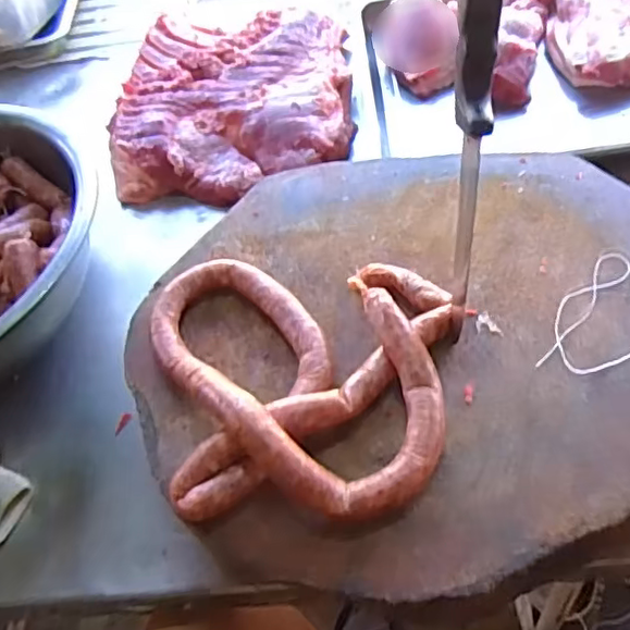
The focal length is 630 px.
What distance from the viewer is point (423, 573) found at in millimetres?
401

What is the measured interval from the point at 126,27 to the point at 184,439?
0.815 metres

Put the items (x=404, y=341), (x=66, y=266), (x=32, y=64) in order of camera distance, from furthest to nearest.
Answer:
(x=32, y=64)
(x=66, y=266)
(x=404, y=341)

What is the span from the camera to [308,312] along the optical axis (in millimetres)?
507

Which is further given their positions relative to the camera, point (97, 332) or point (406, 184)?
point (97, 332)

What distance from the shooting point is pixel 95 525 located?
22.05 inches

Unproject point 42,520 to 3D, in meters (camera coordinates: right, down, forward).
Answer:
(-0.221, 0.164, 0.569)

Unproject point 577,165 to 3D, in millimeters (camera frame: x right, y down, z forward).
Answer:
(250, -142, 573)

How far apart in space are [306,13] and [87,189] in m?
0.412

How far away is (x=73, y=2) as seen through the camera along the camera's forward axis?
103.1 centimetres

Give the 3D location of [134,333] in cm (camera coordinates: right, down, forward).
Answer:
(-14.5, 1.2, 53.3)

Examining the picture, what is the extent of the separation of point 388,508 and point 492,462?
0.252 ft

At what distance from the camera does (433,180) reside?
0.585 m

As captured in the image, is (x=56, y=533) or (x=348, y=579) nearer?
(x=348, y=579)

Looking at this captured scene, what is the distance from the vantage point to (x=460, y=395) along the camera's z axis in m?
0.459

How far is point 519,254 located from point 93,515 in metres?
0.414

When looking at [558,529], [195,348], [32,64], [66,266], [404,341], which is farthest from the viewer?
[32,64]

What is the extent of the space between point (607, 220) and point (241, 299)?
32.4cm

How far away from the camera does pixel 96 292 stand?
0.717 meters

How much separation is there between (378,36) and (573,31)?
0.258 meters

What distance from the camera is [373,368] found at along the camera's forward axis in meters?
0.467

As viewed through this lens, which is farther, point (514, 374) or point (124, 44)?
point (124, 44)

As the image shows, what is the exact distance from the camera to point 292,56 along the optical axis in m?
0.799
